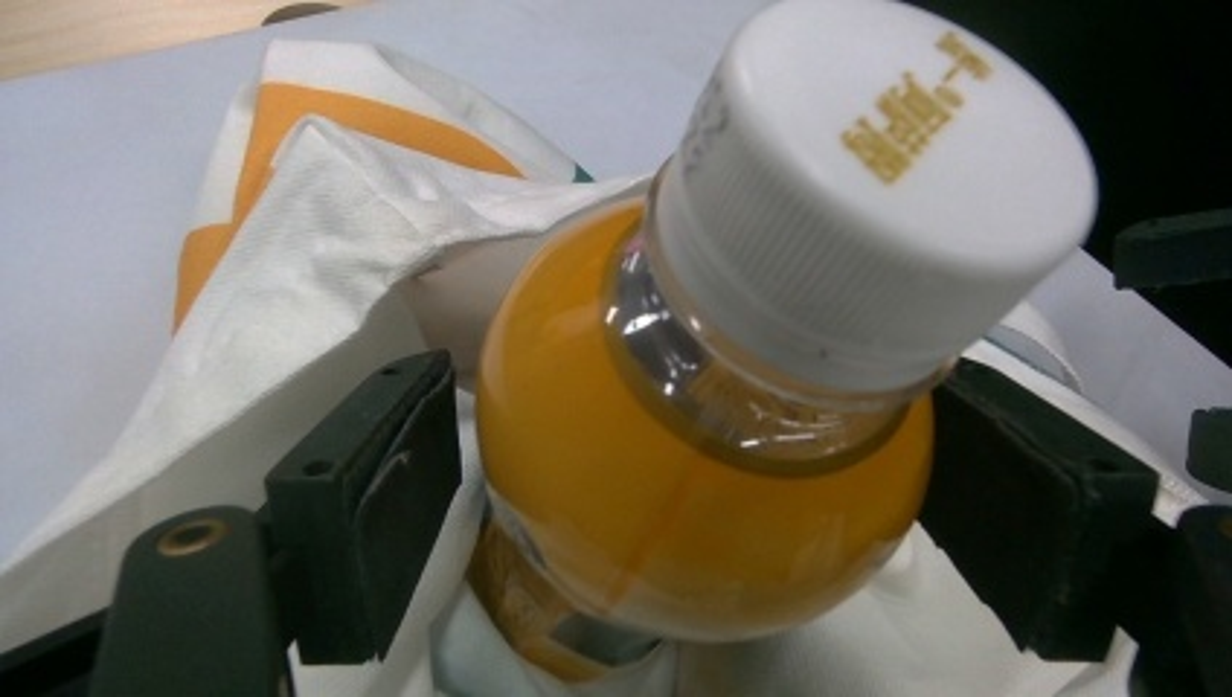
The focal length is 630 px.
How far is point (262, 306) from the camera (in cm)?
12.1
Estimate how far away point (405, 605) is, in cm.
7.5
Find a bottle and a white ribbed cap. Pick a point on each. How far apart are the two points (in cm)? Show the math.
Bottle: pixel (736, 320), depth ≈ 4.7 cm
White ribbed cap: pixel (876, 201), depth ≈ 3.8 cm
Gap across the image ≈ 1.0 cm
Depth gap = 4.7 − 3.8 = 0.9 cm
Straight-line distance = √(gap across the image² + depth gap²) = √(1.0² + 0.9²) = 1.3 cm
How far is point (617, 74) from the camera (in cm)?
30.9
